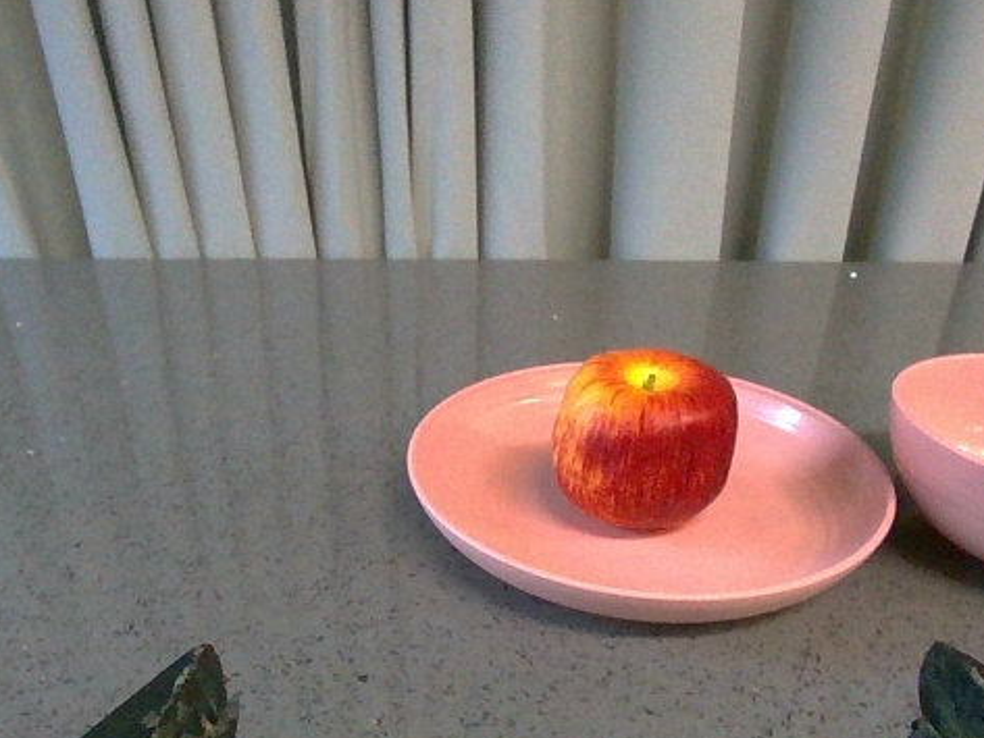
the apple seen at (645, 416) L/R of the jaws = right
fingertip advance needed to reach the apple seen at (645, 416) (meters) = 0.19
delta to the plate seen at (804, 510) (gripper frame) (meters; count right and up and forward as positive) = [+0.13, -0.11, +0.21]
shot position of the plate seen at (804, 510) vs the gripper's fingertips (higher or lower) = higher
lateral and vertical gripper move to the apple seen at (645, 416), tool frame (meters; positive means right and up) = [+0.05, -0.06]
